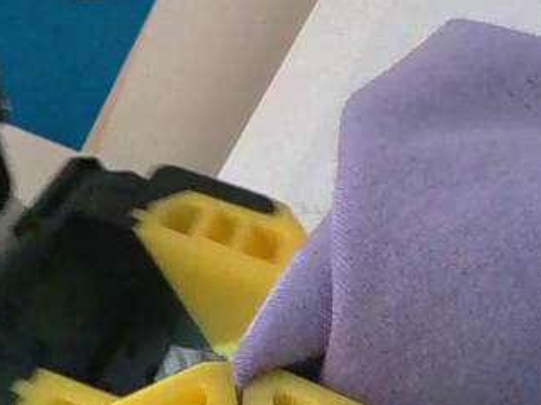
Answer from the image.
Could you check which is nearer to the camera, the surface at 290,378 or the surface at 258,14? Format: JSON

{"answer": "surface at 290,378"}

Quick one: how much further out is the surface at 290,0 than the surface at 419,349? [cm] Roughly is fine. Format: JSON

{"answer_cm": 63}

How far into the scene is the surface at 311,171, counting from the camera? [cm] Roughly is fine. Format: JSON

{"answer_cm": 56}

